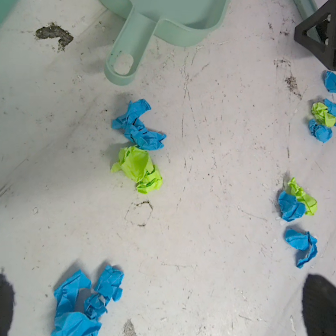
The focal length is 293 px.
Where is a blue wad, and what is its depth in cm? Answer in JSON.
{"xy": [76, 320], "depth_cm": 20.4}
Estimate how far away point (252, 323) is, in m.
0.252
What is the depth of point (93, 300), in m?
0.214
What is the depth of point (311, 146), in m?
0.315
